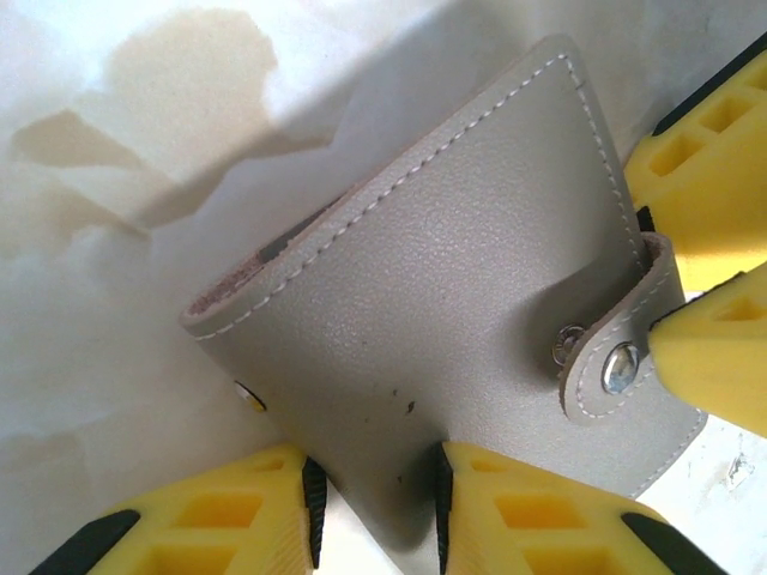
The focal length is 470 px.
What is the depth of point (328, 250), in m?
0.070
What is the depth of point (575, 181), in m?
0.084
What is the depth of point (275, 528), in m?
0.059
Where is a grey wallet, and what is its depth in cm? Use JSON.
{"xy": [392, 328], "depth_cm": 7.7}
